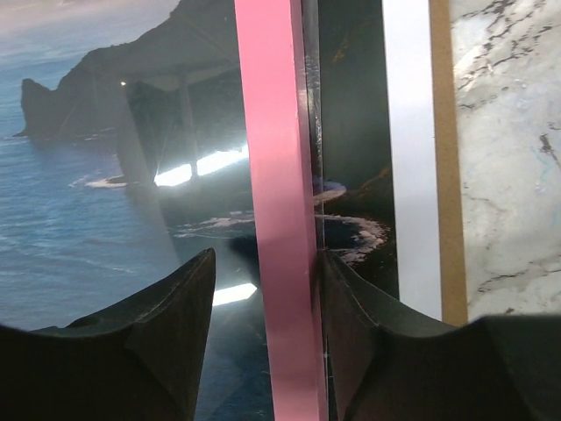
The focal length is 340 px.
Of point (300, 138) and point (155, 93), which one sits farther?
point (155, 93)

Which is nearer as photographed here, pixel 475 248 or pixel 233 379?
pixel 475 248

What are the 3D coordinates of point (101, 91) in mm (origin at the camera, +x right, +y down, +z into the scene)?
(-87, -59, 163)

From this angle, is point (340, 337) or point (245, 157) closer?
point (340, 337)

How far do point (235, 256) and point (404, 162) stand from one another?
0.088 meters

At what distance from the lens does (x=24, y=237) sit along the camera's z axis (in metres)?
0.191

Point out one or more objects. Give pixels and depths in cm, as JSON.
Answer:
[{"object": "brown backing board", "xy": [452, 176], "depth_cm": 13.8}]

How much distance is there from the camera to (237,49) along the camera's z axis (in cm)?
14.5

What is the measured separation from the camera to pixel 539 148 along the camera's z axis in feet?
0.426

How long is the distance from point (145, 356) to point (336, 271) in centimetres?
6.5

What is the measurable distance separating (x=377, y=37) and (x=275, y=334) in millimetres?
127

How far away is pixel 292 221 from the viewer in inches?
5.24

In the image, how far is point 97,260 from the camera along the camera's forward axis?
18.4cm

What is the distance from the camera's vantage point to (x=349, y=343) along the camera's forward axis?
86 millimetres

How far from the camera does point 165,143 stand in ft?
0.530

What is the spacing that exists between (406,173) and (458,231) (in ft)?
0.108

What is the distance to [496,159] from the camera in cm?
13.4

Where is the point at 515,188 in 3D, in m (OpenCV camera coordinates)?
(0.092, -0.011, 0.134)
